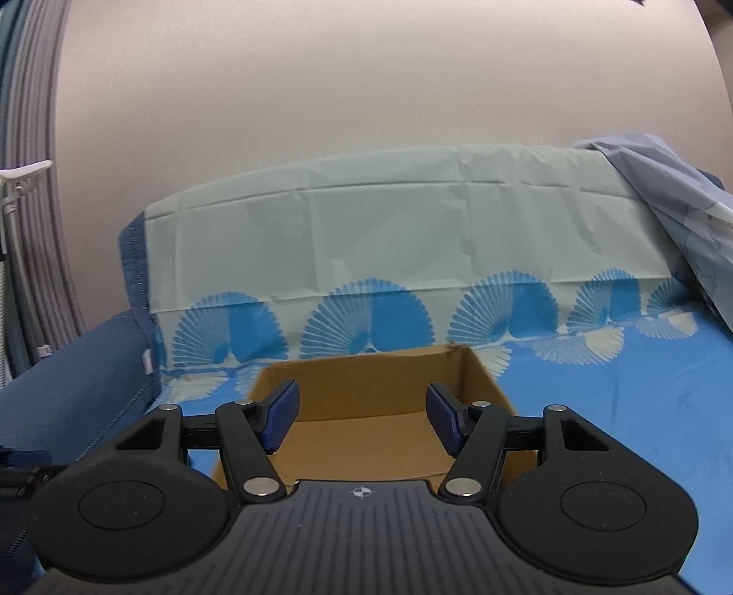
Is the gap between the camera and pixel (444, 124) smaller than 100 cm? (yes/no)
yes
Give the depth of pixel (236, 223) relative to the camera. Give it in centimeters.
~66.6 cm
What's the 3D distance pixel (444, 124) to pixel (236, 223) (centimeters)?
~56.3 cm
